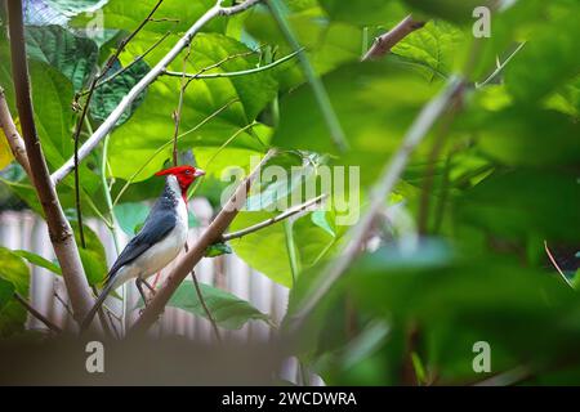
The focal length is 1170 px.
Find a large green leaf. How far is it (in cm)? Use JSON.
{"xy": [195, 111], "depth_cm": 108.4}
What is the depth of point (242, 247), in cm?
104.3
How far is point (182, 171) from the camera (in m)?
1.012
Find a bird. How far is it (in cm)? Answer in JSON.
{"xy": [152, 237], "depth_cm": 100.4}
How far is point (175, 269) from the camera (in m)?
0.984
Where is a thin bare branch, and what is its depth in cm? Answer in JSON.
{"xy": [197, 251], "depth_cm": 97.6}
